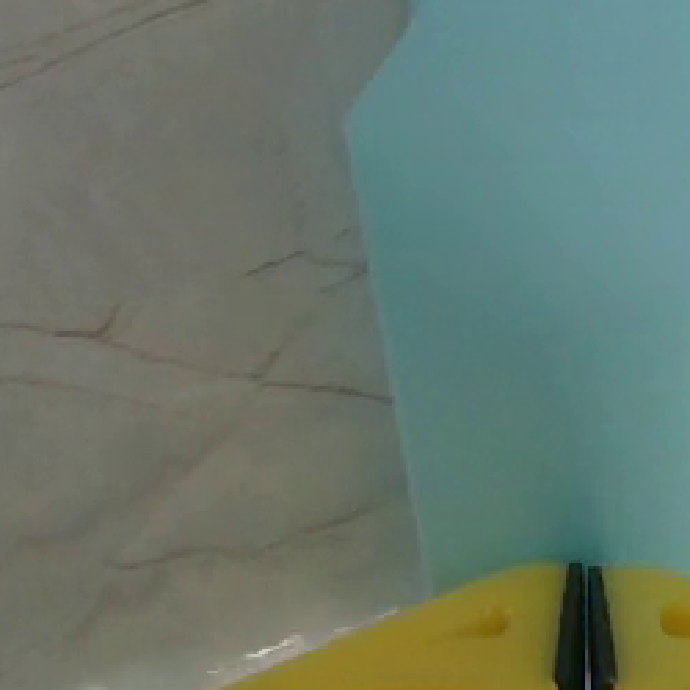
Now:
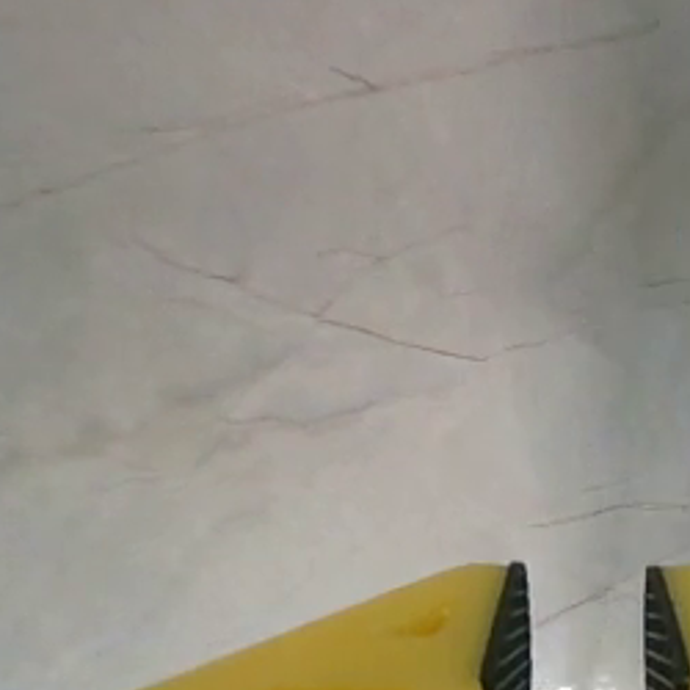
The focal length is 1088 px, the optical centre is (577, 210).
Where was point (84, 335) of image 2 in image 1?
out of view
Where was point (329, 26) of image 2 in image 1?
out of view
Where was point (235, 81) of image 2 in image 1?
out of view
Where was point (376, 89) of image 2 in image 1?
out of view
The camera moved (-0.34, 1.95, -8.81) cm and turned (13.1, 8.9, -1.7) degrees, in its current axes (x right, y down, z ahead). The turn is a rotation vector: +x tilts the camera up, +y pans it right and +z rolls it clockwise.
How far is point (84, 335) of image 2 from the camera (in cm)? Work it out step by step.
Match in image 1: out of view, so can't triangulate
Depth by eye: about 16.2 cm
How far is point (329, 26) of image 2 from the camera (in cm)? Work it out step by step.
Match in image 1: out of view, so can't triangulate
Depth by eye: about 18.3 cm
